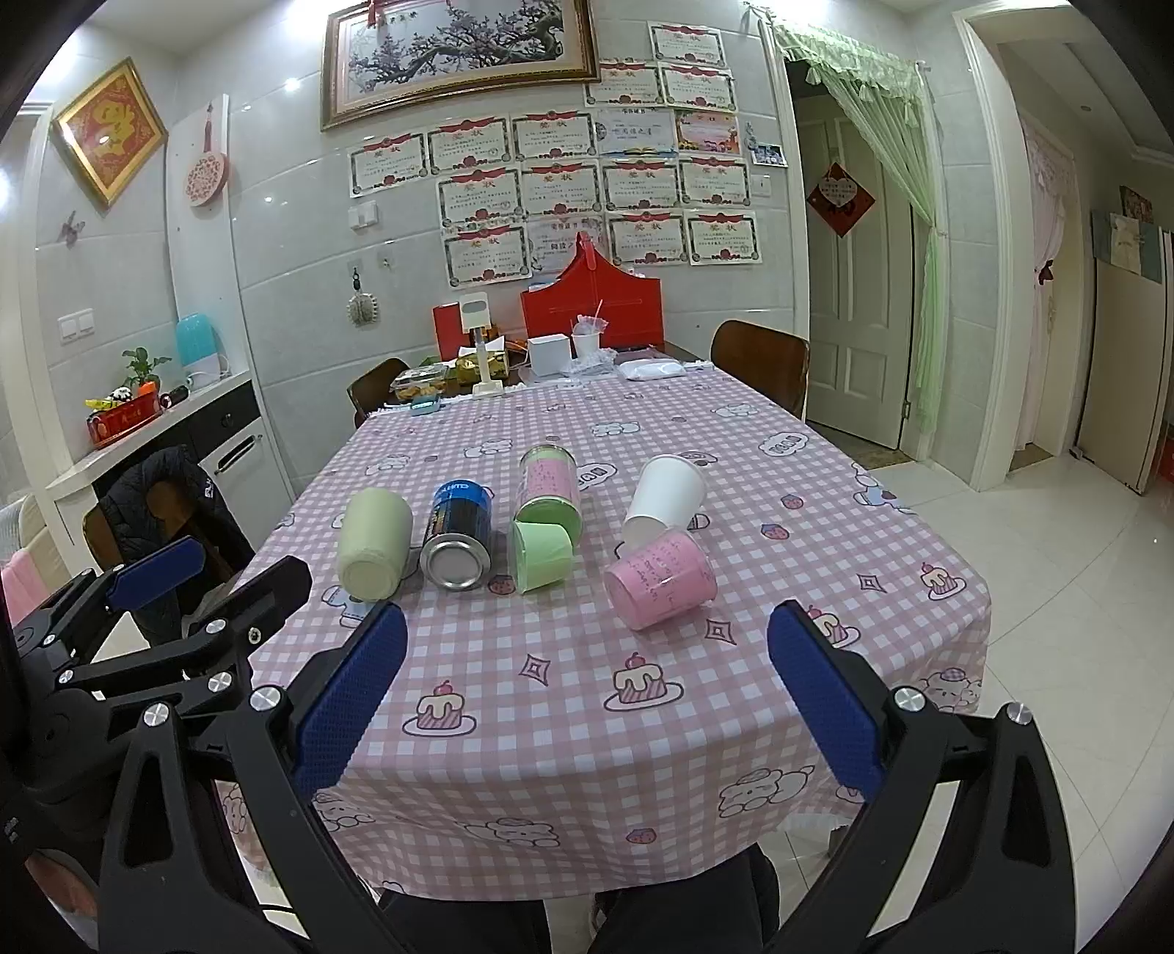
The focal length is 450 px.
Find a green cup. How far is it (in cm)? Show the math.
Pixel: (544, 555)
Endpoints: (540, 586), (544, 523)
Size in pixels = √((544 - 540)² + (586 - 523)²) = 63 px
Real size ≈ 5.5 cm
Depth = focal length · real size / size in pixels = 450 · 5.5 / 63 = 39.3 cm
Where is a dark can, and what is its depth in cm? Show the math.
Pixel: (454, 558)
Endpoints: (424, 534), (490, 536)
Size in pixels = √((490 - 424)² + (536 - 534)²) = 66 px
Real size ≈ 5.9 cm
Depth = focal length · real size / size in pixels = 450 · 5.9 / 66 = 40.2 cm
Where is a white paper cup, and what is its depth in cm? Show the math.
Pixel: (670, 492)
Endpoints: (634, 494), (692, 516)
Size in pixels = √((692 - 634)² + (516 - 494)²) = 62 px
Real size ≈ 5.9 cm
Depth = focal length · real size / size in pixels = 450 · 5.9 / 62 = 42.8 cm
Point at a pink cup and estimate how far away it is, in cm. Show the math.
Pixel: (666, 577)
Endpoints: (642, 548), (675, 613)
Size in pixels = √((675 - 642)² + (613 - 548)²) = 73 px
Real size ≈ 5.6 cm
Depth = focal length · real size / size in pixels = 450 · 5.6 / 73 = 34.5 cm
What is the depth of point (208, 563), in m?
0.906
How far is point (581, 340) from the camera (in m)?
1.116
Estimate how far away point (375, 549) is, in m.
0.374
